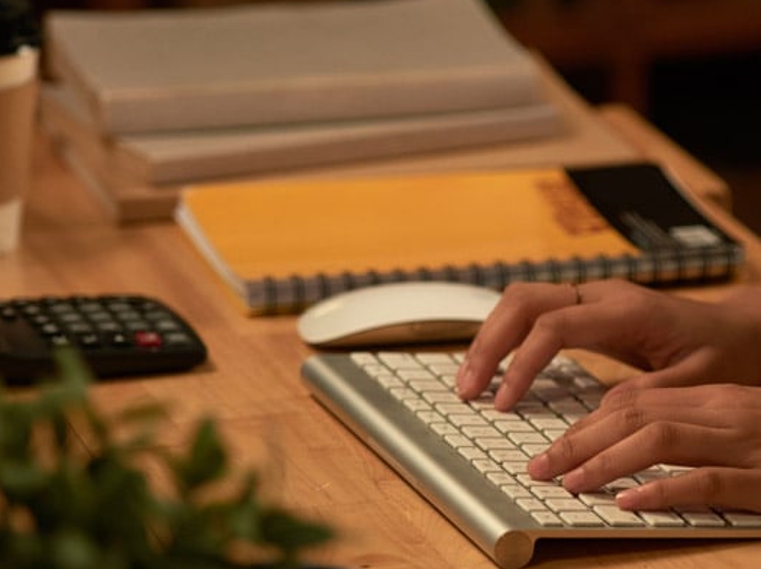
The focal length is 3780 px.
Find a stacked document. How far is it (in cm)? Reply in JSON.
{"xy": [289, 84], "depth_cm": 226.0}
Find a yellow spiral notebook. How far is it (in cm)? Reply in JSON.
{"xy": [454, 230], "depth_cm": 209.0}
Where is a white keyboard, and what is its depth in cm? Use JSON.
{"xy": [496, 452], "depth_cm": 173.5}
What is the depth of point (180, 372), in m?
1.90
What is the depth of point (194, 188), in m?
2.16
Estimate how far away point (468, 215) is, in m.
2.12
